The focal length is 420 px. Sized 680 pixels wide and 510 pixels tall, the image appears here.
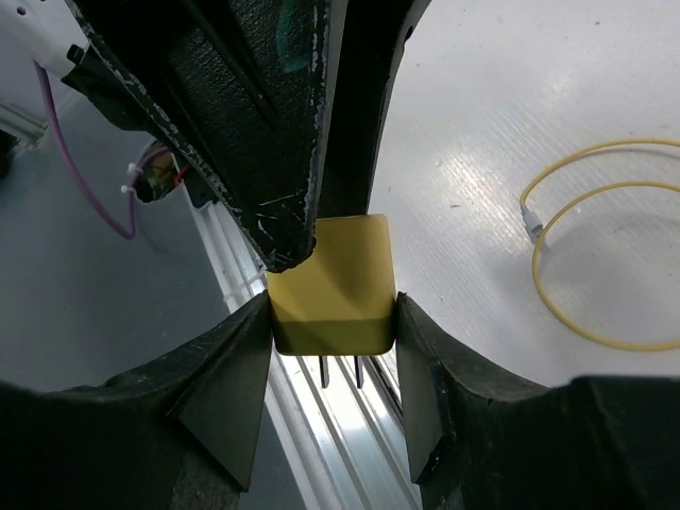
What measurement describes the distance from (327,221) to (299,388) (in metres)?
0.23

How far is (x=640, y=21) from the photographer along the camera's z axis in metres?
0.30

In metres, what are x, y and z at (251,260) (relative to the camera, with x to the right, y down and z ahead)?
(-0.090, 0.007, 0.387)

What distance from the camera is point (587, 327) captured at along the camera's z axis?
0.847ft

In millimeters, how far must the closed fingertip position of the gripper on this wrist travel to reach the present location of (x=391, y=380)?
172

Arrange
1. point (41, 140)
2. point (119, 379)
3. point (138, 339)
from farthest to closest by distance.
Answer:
point (41, 140), point (138, 339), point (119, 379)

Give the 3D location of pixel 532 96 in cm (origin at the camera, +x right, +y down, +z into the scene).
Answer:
(14.4, -12.2, 32.3)

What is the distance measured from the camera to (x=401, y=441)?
28.3 centimetres

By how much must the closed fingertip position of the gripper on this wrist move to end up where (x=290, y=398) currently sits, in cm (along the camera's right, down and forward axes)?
(-4.0, 9.6, 17.8)

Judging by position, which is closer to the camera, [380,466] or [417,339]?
[417,339]

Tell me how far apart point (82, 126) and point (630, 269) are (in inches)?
27.21

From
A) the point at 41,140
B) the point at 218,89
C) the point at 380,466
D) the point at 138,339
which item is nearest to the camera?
the point at 218,89

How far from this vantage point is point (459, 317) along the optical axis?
11.54 inches

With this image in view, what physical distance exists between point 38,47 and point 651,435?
425 mm

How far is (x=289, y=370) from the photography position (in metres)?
0.34

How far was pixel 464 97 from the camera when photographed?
0.35 m

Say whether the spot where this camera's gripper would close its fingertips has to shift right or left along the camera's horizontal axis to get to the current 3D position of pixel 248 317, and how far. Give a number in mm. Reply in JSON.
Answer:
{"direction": "left", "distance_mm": 23}

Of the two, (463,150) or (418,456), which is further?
(463,150)

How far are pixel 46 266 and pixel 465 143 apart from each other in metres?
0.53

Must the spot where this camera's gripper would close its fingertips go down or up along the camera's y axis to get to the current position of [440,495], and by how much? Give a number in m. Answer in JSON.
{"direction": "down", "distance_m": 0.027}

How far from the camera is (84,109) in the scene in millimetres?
617

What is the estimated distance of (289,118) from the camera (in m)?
0.10

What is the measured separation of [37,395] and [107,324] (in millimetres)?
465

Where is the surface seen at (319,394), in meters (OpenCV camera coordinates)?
(-0.022, 0.108, 0.319)

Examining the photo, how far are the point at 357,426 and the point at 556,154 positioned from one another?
24.3 centimetres

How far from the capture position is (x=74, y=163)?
0.58 m

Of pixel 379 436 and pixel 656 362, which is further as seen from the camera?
pixel 379 436
